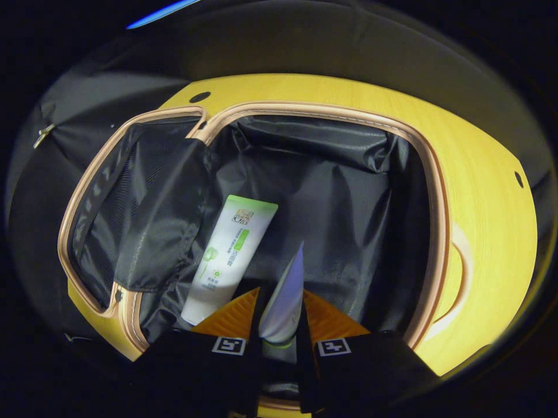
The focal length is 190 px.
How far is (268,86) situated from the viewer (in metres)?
0.315

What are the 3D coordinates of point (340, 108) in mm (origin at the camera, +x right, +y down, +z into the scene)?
(61, -114, 154)

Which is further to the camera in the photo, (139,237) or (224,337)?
(139,237)

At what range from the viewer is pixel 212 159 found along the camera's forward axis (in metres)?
0.184

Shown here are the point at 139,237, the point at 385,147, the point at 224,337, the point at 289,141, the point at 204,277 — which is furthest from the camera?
the point at 289,141

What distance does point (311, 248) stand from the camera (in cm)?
16.6

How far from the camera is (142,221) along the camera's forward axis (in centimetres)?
11.8

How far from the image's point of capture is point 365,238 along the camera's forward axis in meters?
0.160

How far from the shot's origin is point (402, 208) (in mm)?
149

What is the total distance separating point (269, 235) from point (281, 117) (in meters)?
0.143

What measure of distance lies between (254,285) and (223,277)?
0.030 metres

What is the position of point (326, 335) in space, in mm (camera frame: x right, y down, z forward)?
(25, 73, 72)

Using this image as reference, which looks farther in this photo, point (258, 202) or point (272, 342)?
point (258, 202)

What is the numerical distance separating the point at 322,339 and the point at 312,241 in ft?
0.354

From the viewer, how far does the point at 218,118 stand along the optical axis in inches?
6.99

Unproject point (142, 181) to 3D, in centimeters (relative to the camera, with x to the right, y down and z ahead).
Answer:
(-14.9, -3.6, 16.3)

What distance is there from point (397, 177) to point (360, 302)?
144 mm

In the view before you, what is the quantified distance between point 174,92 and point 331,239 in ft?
1.835

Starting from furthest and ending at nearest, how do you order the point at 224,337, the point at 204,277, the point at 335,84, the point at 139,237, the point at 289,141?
the point at 335,84
the point at 289,141
the point at 204,277
the point at 139,237
the point at 224,337

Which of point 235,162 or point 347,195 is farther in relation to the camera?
point 235,162

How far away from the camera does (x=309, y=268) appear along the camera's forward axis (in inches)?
6.18

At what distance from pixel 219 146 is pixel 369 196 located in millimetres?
174

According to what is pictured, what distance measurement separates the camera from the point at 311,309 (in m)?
0.102
